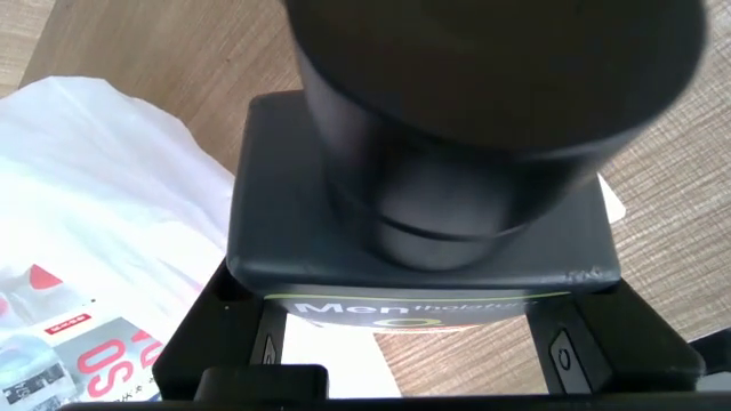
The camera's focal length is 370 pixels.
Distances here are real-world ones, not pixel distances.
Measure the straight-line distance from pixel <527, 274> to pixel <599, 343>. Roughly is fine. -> ~19 millimeters
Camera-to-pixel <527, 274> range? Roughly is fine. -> Somewhere near 72 millimeters.
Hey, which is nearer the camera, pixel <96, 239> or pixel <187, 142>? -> Pixel <96, 239>, it seems.
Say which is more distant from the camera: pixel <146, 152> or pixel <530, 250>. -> Pixel <146, 152> is the farther one.
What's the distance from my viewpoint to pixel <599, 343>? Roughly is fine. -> It's 71 millimeters away.
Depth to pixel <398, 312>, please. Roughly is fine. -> It's 92 millimeters away.
